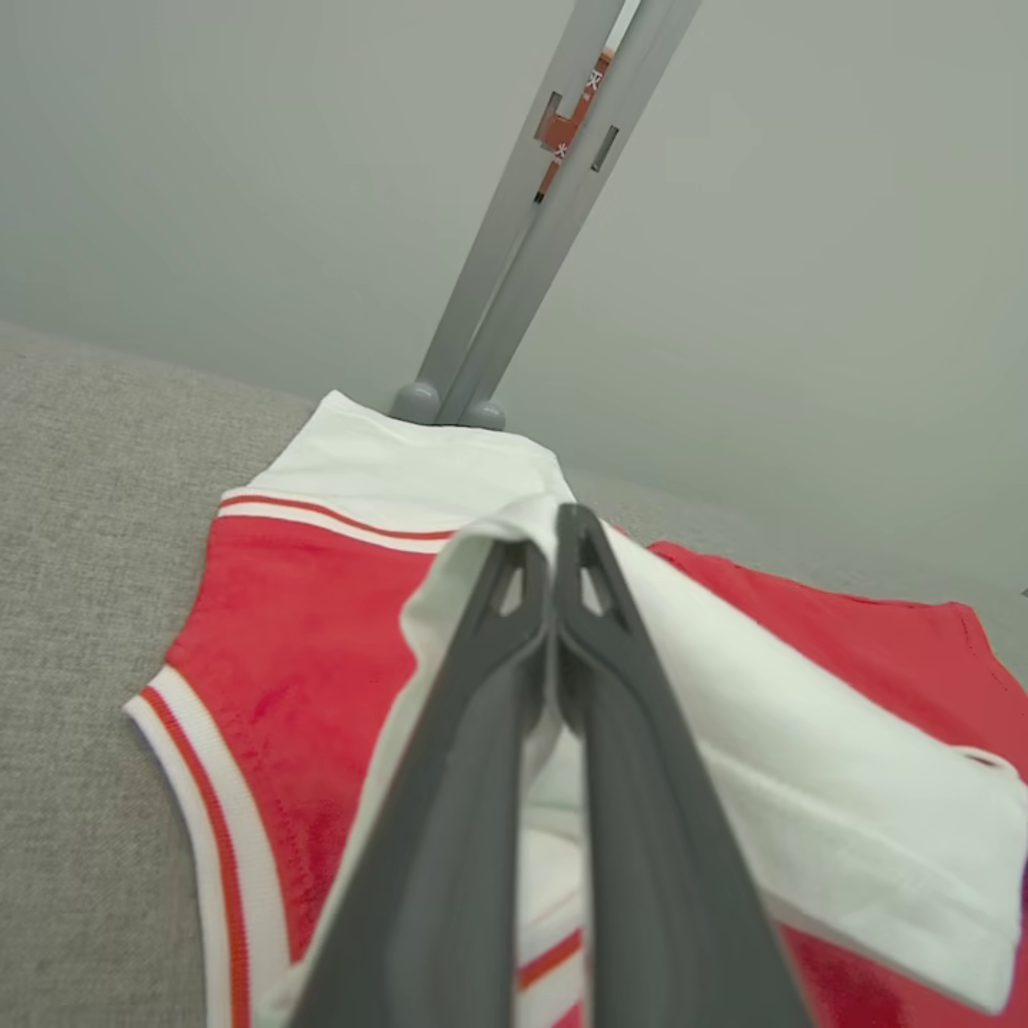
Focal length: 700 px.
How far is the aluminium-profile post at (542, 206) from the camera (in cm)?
56.5
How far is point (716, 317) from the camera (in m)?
0.648
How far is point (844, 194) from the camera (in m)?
0.599
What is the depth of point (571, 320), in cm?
61.9
